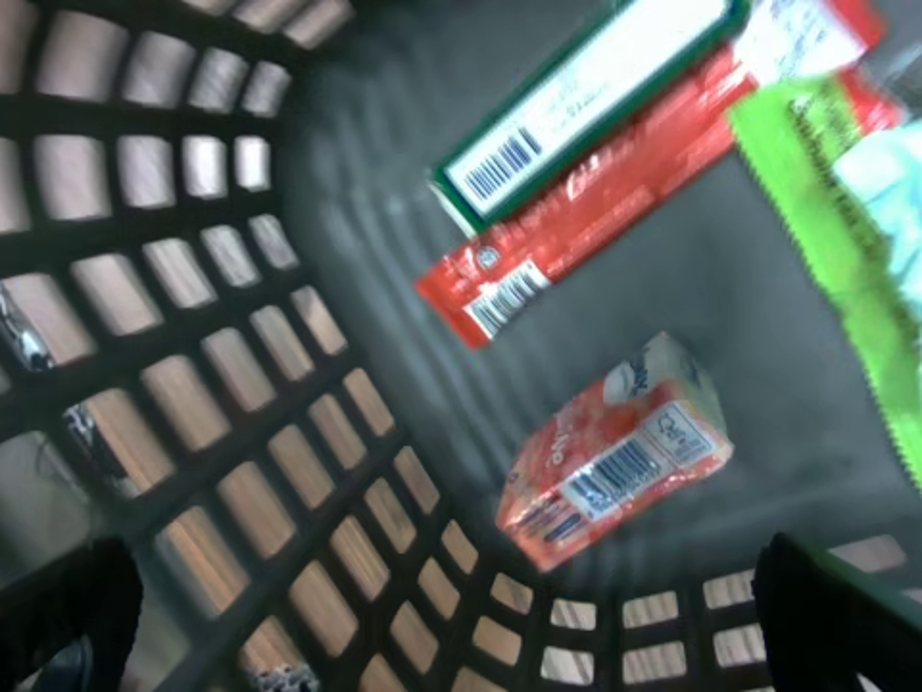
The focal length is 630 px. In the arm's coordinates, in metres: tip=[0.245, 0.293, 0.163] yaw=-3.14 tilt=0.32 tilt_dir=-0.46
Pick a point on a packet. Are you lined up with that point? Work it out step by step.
Packet: at (630, 443)
Where the gripper would land: (561, 322)
Offset right in the picture ≈ 0.028 m
Offset up in the picture ≈ -0.019 m
Picture right, in the arm's axes = (cos(yaw), sin(yaw)) = (cos(-3.14), sin(-3.14)) = (-1.000, -0.002)
Picture up, in the arm's axes = (-sin(yaw), cos(yaw)) = (0.002, -1.000)
Move = offset right × picture right + offset up × picture up = 0.028 × (-1.000, -0.002) + (-0.019) × (0.002, -1.000) = (-0.028, 0.019) m
Goal = tip + move = (0.245, 0.293) + (-0.028, 0.019) = (0.217, 0.312) m
Distance to move = √((-0.028)² + 0.019²) = 0.034 m
Lined up (within 0.02 m)? 0.034 ≥ 0.02, so no
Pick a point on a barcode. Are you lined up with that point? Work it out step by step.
Barcode: at (494, 308)
Where the gripper would land: (561, 322)
Offset right in the picture ≈ -0.024 m
Offset up in the picture ≈ 0.005 m
Picture right, in the arm's axes = (cos(yaw), sin(yaw)) = (cos(-3.14), sin(-3.14)) = (-1.000, -0.002)
Picture up, in the arm's axes = (-sin(yaw), cos(yaw)) = (0.002, -1.000)
Move = offset right × picture right + offset up × picture up = -0.024 × (-1.000, -0.002) + 0.005 × (0.002, -1.000) = (0.024, -0.005) m
Goal = tip + move = (0.245, 0.293) + (0.024, -0.005) = (0.269, 0.288) m
Distance to move = √(0.024² + (-0.005)²) = 0.025 m
Lined up (within 0.02 m)? 0.025 ≥ 0.02, so no
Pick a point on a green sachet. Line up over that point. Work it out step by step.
Green sachet: at (801, 122)
Where the gripper would land: (561, 322)
Offset right in the picture ≈ 0.067 m
Offset up in the picture ≈ 0.070 m
Picture right, in the arm's axes = (cos(yaw), sin(yaw)) = (cos(-3.14), sin(-3.14)) = (-1.000, -0.002)
Picture up, in the arm's axes = (-sin(yaw), cos(yaw)) = (0.002, -1.000)
Move = offset right × picture right + offset up × picture up = 0.067 × (-1.000, -0.002) + 0.070 × (0.002, -1.000) = (-0.067, -0.070) m
Goal = tip + move = (0.245, 0.293) + (-0.067, -0.070) = (0.178, 0.223) m
Distance to move = √((-0.067)² + (-0.070)²) = 0.097 m
Lined up to begin with (within 0.02 m)? 0.097 ≥ 0.02, so no
